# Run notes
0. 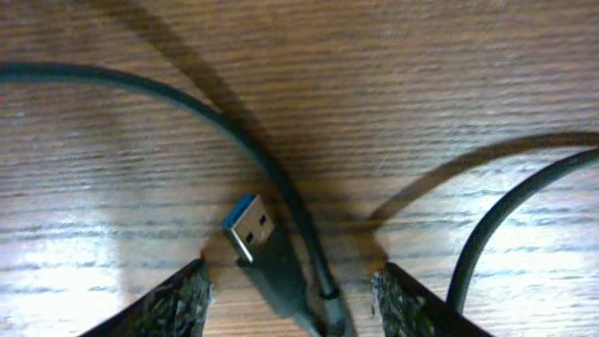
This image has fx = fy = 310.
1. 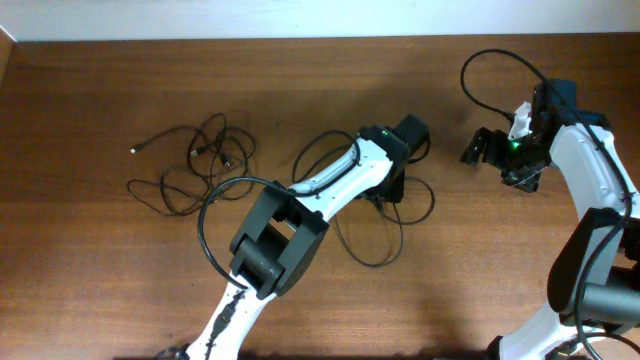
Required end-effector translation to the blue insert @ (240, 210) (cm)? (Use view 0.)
1.5 cm to the left, 2.5 cm up and 0.1 cm back
